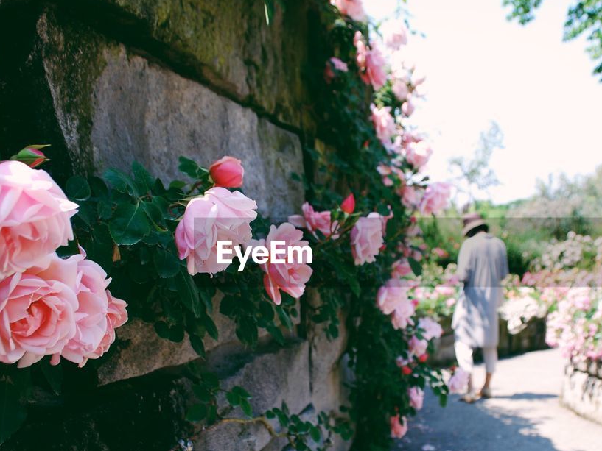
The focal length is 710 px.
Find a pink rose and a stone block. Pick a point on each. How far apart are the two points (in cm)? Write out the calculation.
Pink rose: at (9, 220), depth ~ 48.5 cm
Stone block: at (160, 119), depth ~ 92.2 cm
Offset across the image ~ 15.0 cm
Depth offset = 92.2 - 48.5 = 43.7 cm
Straight-line distance = sqrt(offset across the image**2 + depth offset**2) = sqrt(15.0**2 + 43.7**2) = 46.2 cm
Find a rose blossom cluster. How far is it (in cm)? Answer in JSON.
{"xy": [29, 271], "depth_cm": 52.6}
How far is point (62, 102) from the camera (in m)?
0.757
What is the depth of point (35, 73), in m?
0.735
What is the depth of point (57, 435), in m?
0.727
